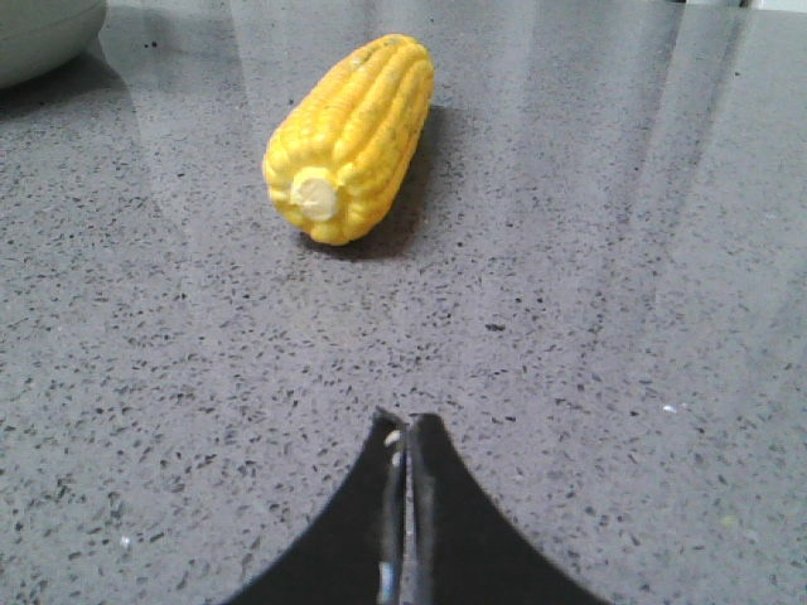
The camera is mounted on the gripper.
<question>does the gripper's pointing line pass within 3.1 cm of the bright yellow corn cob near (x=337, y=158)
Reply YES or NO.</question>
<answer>NO.</answer>
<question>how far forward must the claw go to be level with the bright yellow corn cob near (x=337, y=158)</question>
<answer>Roughly 0.112 m.</answer>
